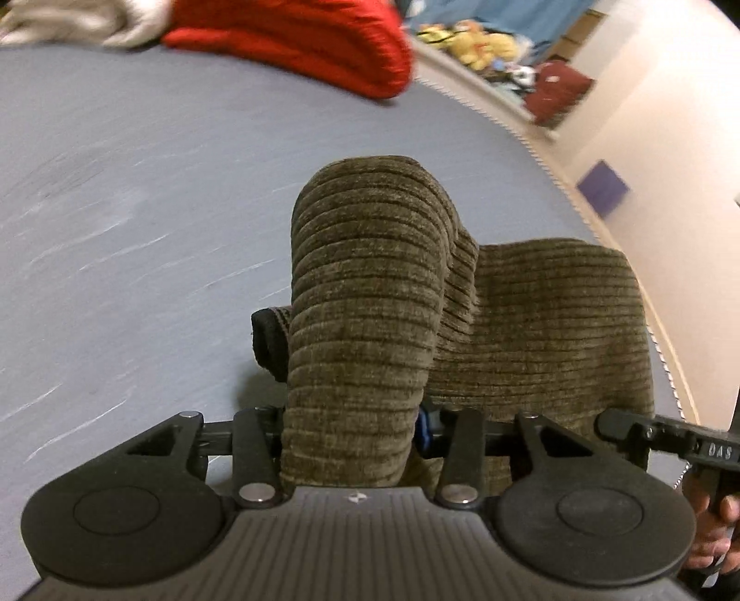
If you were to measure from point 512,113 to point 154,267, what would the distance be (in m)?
1.57

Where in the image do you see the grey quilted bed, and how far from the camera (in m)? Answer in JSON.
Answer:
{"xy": [138, 208], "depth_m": 0.267}

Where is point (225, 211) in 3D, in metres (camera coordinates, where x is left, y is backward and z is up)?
(0.138, -0.317, 0.100)

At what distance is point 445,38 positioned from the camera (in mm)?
1173

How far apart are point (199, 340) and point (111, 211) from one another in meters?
0.16

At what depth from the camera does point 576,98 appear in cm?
113.0

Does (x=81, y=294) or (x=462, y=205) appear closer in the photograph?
(x=81, y=294)

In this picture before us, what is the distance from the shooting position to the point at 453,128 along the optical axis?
873mm

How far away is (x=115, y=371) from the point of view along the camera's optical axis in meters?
0.19

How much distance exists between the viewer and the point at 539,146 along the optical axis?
51.64 inches

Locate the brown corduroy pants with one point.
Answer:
(370,296)

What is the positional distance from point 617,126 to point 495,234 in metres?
1.47

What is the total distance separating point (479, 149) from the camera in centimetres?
85.6

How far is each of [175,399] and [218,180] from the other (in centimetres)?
24.4

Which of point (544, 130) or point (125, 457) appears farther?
point (544, 130)

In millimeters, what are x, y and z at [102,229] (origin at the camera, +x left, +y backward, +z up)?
(233, -237, 73)

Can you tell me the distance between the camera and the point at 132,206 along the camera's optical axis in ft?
0.87

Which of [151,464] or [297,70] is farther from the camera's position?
[297,70]

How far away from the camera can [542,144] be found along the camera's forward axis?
139.4 centimetres
